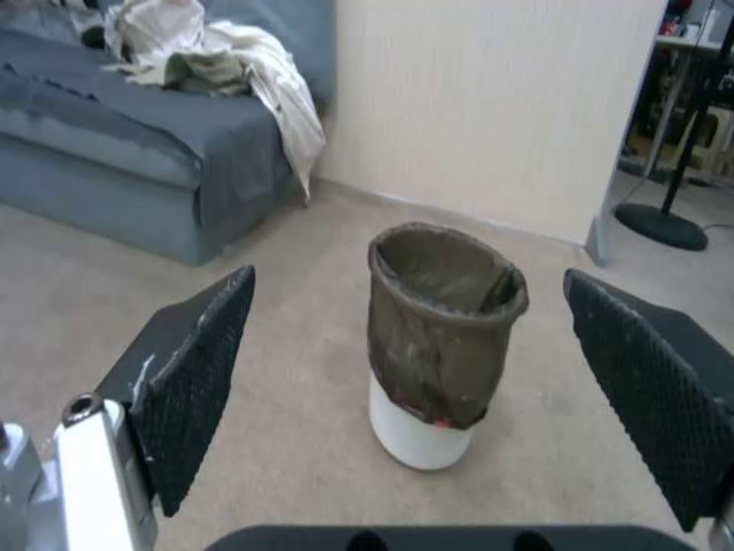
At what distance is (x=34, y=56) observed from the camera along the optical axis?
110.0 centimetres

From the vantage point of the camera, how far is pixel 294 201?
1403mm

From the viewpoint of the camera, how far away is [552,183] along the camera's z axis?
1451 millimetres

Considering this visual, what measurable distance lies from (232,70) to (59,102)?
0.440m

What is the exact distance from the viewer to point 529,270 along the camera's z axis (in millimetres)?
1267

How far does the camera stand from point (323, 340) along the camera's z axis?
2.793 ft

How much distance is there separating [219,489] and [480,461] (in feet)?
1.393

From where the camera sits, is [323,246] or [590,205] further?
[590,205]

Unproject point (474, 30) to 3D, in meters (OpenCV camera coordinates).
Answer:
(0.382, -0.668, 1.335)

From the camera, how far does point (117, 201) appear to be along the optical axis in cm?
95.6

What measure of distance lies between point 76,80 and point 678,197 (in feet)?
10.250

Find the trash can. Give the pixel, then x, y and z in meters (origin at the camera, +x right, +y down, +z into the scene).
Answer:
(441, 340), at (0.103, 0.063, 0.522)

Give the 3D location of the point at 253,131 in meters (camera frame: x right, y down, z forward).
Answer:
(-0.314, -0.308, 1.036)

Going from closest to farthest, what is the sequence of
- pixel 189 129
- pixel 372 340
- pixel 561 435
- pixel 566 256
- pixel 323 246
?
pixel 372 340
pixel 561 435
pixel 189 129
pixel 323 246
pixel 566 256

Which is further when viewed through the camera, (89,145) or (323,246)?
(323,246)

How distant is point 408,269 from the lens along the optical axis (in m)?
0.705

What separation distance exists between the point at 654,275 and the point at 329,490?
4.713ft

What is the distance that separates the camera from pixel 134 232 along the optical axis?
38.43 inches
